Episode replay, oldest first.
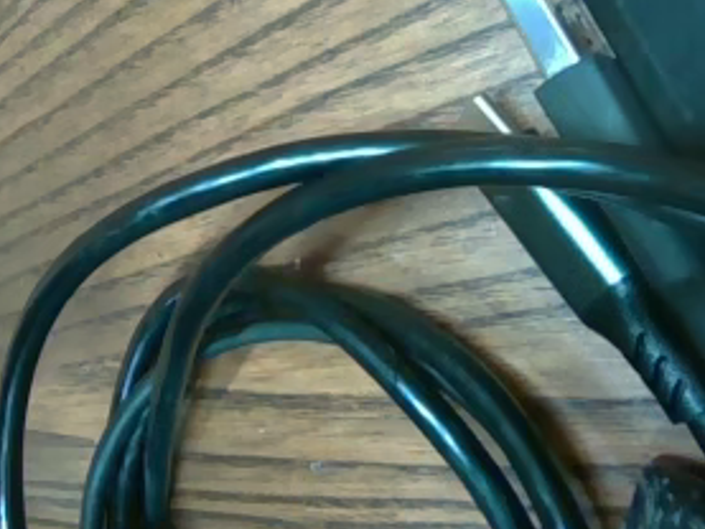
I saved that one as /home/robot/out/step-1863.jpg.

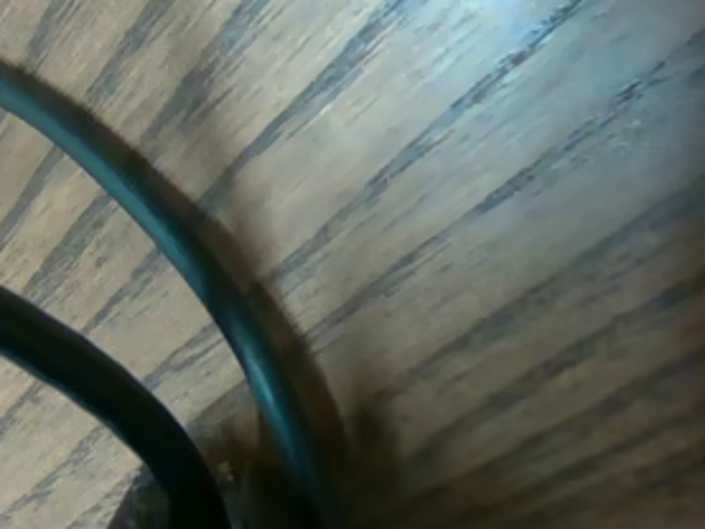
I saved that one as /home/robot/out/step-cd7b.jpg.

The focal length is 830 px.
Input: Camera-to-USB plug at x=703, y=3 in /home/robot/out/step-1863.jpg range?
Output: About 0.091 m.
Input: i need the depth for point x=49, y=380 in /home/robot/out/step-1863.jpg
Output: About 0.167 m.
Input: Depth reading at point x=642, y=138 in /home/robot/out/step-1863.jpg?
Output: About 0.095 m.
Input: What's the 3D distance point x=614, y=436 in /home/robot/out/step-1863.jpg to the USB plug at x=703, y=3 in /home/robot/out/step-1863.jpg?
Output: About 0.052 m.
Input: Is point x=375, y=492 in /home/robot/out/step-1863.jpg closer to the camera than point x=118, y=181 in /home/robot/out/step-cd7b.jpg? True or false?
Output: False.
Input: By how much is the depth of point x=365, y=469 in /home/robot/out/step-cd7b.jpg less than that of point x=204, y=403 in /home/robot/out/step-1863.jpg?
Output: 0.053 m.
